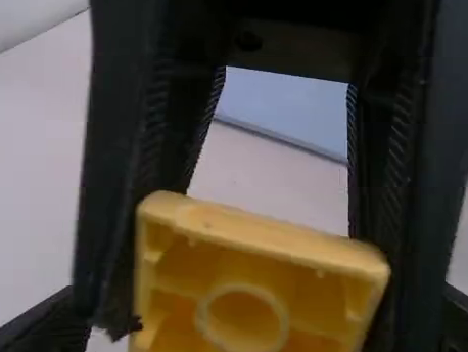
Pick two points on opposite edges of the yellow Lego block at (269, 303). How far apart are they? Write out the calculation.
True size ≈ 3.1 cm
Edge pixels: (135, 295), (373, 310)
Size in the image = sqrt((373 - 135)^2 + (310 - 295)^2) = 238 px
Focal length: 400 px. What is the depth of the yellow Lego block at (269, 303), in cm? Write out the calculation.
Depth = focal length * true size / size in the image = 400 * 3.1 / 238 = 5.2 cm
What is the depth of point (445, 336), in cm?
6.8
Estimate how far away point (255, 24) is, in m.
0.105
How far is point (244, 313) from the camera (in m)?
0.055
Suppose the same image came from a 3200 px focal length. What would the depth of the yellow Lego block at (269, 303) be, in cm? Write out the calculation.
Depth = focal length * true size / size in the image = 3200 * 3.1 / 238 = 41.7 cm
